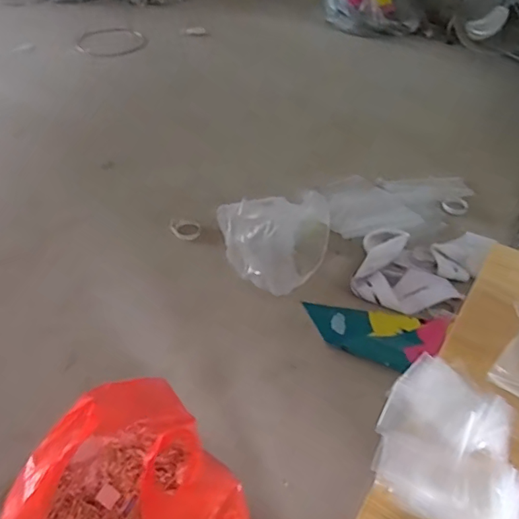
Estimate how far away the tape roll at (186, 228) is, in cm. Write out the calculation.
Edge pixels: (169, 228), (200, 232)
Physical span: about 10.3 cm
Apparent span = sqrt((200 - 169)^2 + (232 - 228)^2) = 31 px
Focal length: about 500 px
Distance from the camera = focal length * physical span / apparent span = 500 * 10.3 / 31 = 166.1 cm
